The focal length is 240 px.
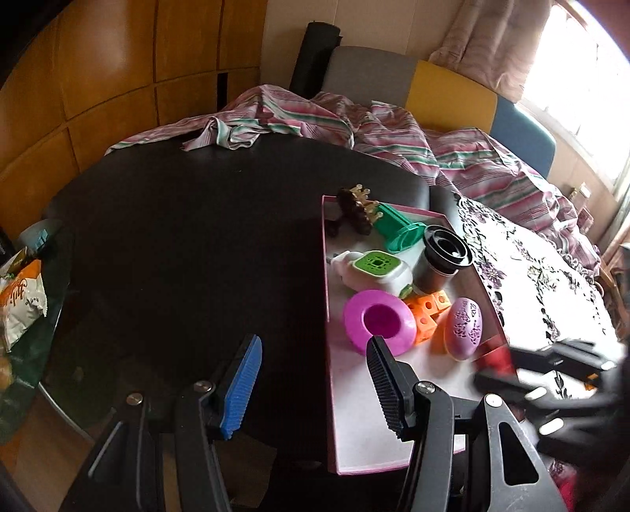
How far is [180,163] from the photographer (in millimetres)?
404

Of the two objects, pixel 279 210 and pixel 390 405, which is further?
pixel 279 210

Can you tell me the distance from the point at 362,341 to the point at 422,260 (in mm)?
121

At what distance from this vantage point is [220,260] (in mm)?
257

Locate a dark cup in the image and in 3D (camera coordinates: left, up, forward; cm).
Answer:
(445, 256), at (-12.3, 1.8, 20.1)

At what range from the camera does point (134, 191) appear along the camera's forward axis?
33.5 cm

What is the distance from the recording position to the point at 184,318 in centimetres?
20.5

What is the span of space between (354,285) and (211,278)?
0.15 m

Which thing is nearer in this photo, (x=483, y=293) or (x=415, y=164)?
(x=483, y=293)

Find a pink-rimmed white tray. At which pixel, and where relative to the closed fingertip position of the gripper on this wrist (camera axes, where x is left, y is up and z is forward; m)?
(354, 433), offset (-0.032, -0.086, 0.024)

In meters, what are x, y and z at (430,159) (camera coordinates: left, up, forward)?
(-0.346, 0.343, 0.595)

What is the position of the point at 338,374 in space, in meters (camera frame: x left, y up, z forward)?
(-0.021, -0.081, 0.185)

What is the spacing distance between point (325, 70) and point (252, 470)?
1.28m

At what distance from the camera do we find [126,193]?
1.083 ft

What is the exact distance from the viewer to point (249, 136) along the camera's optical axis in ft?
1.58

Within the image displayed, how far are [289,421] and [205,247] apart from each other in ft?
0.69

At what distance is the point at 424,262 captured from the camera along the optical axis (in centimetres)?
22.6

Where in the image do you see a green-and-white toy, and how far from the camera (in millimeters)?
[377,271], 199 millimeters

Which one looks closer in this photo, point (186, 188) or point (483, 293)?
point (483, 293)

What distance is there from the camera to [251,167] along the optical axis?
15.85 inches
